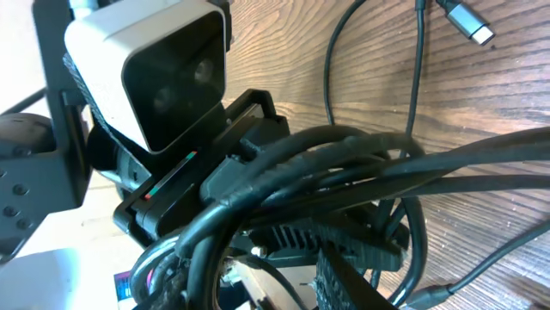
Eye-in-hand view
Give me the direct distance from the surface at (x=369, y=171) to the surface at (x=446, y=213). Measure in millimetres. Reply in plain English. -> The surface at (x=369, y=171) and the surface at (x=446, y=213) sit about 156 mm from each other.
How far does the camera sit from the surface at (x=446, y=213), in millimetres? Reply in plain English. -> In camera coordinates, the surface at (x=446, y=213) has a depth of 192 mm.
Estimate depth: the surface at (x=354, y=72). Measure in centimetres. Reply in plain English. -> The depth of the surface at (x=354, y=72) is 25.7 cm.
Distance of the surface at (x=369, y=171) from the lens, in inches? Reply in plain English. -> Along the camera's viewing axis, the surface at (x=369, y=171) is 2.9 in out.
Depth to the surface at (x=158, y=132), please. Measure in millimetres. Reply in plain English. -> The surface at (x=158, y=132) appears at a camera distance of 105 mm.
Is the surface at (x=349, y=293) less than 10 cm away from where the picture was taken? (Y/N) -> Y
